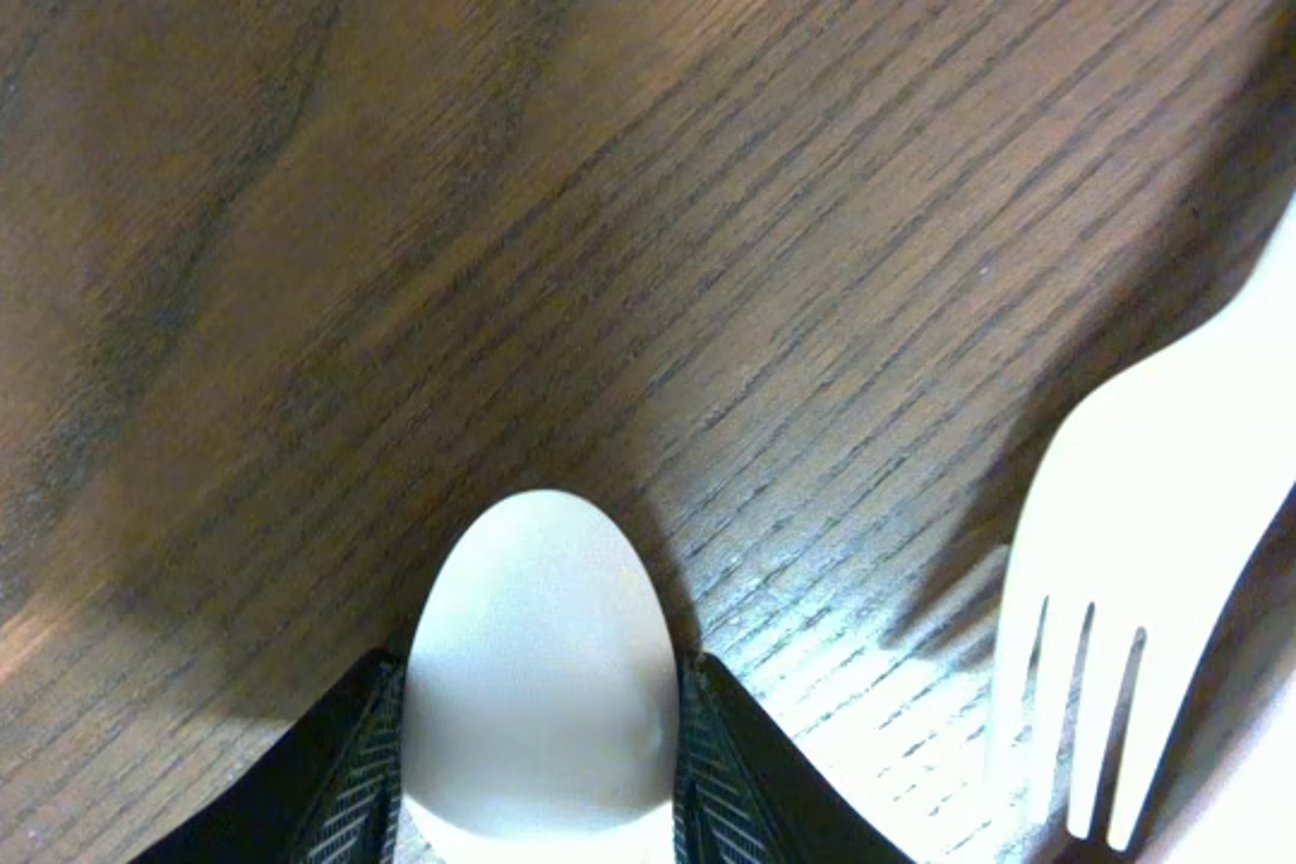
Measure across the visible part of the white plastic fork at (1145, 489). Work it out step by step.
Actual size ≈ 2.6 cm
Opposite edges: (1051, 445), (1256, 541)
Size in pixels = sqrt((1256 - 1051)^2 + (541 - 445)^2) = 226 px
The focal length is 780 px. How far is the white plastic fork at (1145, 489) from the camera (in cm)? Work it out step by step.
Depth = focal length * actual size / size in pixels = 780 * 2.6 / 226 = 9.0 cm
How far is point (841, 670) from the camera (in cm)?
9.6
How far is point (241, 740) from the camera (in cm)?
10.0
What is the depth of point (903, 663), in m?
0.10
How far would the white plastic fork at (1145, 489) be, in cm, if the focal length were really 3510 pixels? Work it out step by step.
Depth = focal length * actual size / size in pixels = 3510 * 2.6 / 226 = 40.4 cm
